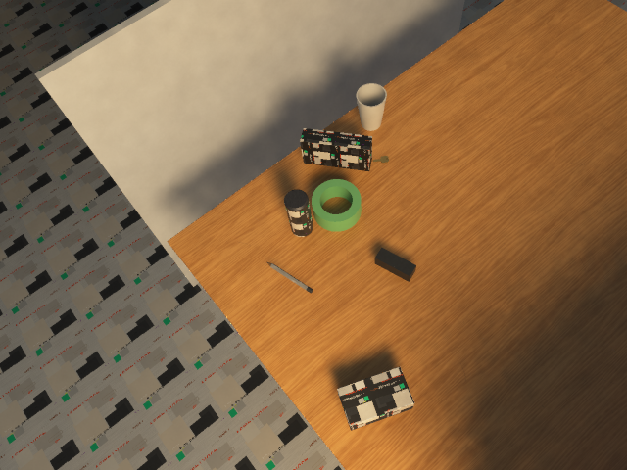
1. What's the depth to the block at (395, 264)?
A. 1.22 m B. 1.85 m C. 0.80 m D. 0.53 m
A
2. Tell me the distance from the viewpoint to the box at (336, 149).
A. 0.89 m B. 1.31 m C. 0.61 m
B
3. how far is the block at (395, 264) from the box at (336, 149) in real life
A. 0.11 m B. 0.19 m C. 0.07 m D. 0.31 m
D
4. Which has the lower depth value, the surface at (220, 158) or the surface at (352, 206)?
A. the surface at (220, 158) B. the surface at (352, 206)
B
